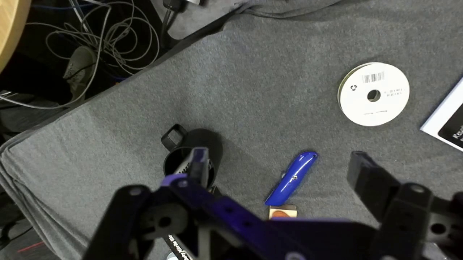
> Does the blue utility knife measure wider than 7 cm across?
no
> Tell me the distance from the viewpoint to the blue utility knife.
48.1 cm
